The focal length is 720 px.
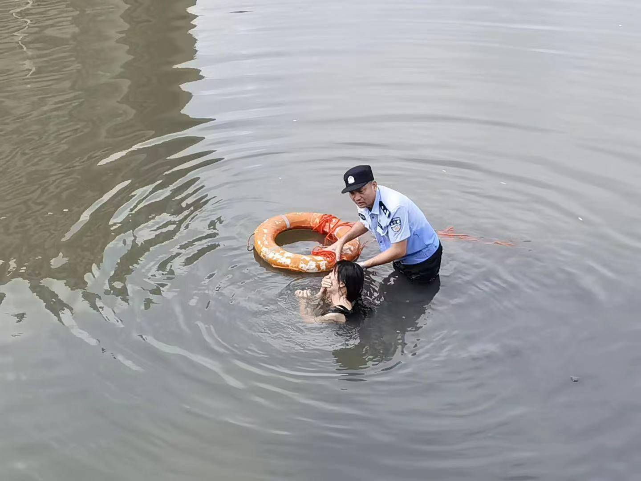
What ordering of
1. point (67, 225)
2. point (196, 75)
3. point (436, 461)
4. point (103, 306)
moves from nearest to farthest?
point (436, 461), point (103, 306), point (67, 225), point (196, 75)

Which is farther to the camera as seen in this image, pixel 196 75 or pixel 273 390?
pixel 196 75

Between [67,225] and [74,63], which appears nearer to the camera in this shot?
[67,225]

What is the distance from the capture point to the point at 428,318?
297 inches

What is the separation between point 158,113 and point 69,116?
1495 mm

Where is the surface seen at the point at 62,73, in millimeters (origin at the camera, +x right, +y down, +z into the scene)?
(-5041, -3261, 13984)

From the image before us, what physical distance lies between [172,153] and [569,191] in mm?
5860

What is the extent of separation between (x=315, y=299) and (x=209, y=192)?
311 centimetres

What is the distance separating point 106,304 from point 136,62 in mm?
8104

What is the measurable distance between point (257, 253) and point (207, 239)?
68 cm

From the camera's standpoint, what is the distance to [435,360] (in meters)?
6.87

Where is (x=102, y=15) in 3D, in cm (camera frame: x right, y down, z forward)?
(-512, -529, 1684)

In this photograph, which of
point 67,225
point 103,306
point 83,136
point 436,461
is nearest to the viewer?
point 436,461

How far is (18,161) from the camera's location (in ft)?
34.9

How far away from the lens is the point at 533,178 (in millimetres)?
10164

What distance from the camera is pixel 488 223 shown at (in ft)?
30.2

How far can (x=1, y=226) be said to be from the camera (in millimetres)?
9000

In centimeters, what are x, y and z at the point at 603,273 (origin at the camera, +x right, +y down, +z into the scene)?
(320, 37, 810)

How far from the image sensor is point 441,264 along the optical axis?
8477 millimetres

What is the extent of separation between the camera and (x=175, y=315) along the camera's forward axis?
7.50 meters

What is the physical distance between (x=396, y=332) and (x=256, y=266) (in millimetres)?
1996

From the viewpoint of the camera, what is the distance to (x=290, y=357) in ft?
22.7

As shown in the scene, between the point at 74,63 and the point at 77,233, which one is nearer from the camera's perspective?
the point at 77,233
